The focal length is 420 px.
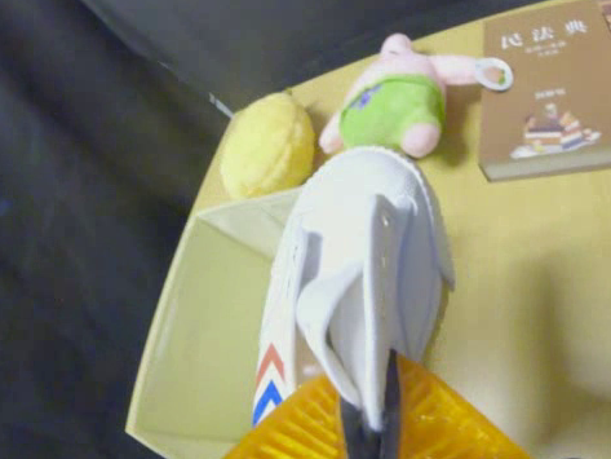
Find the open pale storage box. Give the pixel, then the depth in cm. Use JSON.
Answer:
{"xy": [196, 327], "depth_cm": 41.0}

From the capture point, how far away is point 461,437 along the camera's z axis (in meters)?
0.088

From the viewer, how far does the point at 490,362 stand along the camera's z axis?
32.7 centimetres

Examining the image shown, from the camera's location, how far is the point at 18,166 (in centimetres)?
68.3

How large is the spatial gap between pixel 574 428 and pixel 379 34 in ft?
2.654

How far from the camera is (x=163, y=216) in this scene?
2.996ft

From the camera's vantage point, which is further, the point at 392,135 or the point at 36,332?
the point at 36,332

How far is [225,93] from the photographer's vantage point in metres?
0.995

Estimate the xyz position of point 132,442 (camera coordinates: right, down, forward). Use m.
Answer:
(-0.390, 0.522, 0.747)

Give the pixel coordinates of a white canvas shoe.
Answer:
(354, 269)

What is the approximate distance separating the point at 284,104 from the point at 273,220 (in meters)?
0.306

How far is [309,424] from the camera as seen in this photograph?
10.1 centimetres

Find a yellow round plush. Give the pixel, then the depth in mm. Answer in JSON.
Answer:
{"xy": [268, 144], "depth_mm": 578}

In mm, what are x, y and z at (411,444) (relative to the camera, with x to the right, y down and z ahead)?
(23, 60, 89)

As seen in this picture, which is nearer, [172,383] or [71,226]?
[172,383]

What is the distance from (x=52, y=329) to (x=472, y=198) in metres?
0.765

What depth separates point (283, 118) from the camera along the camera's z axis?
1.947ft

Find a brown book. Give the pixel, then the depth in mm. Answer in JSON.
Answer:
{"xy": [558, 95], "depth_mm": 356}

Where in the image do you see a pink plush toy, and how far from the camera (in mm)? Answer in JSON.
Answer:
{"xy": [397, 102], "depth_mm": 422}

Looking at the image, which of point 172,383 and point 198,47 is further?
point 198,47

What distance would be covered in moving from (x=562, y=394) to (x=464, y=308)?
133mm

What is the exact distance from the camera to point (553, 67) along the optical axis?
0.375m
